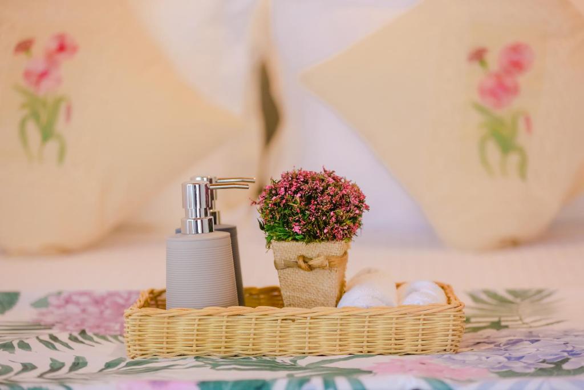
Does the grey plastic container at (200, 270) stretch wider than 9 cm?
no

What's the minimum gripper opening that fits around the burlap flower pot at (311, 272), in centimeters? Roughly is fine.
8 cm

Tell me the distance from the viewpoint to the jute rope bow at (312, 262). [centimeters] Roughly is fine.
94 cm

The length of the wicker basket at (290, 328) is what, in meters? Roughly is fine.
0.35 m

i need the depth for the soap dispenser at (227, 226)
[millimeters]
1041 mm

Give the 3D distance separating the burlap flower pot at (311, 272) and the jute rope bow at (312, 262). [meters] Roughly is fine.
0.02 m

